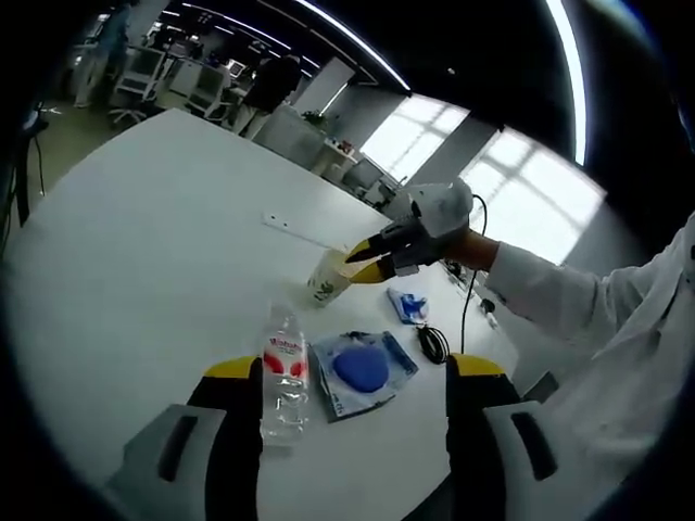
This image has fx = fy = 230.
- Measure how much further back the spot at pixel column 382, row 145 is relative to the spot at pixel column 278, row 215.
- around 354.0 cm
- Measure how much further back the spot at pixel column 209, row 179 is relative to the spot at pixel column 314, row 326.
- around 8.3 cm
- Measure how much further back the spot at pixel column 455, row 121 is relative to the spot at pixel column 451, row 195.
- around 274.0 cm
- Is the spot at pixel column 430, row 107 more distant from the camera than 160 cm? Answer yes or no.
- yes
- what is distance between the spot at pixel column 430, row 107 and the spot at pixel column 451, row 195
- around 436.0 cm
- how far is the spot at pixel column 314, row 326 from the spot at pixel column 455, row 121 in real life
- around 393.3 cm
